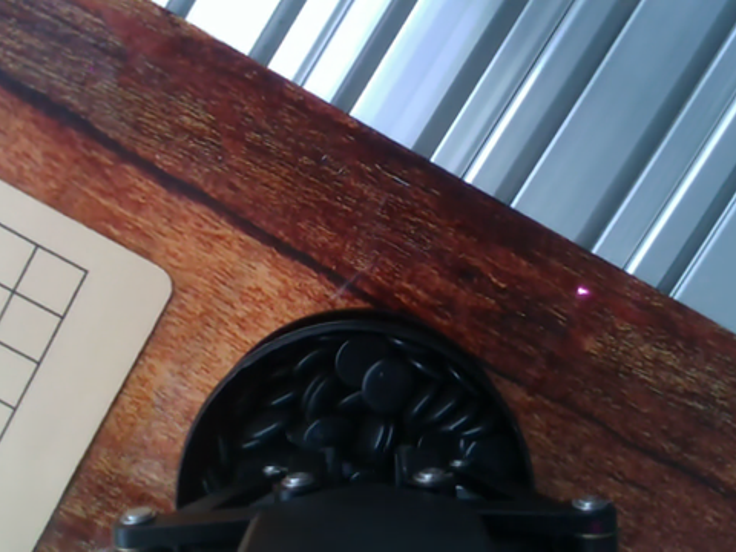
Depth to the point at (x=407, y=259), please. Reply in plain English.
It's roughly 0.298 meters from the lens.
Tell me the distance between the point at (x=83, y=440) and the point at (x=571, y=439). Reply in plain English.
roughly 0.211 meters
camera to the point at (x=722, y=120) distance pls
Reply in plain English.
About 0.293 meters from the camera.
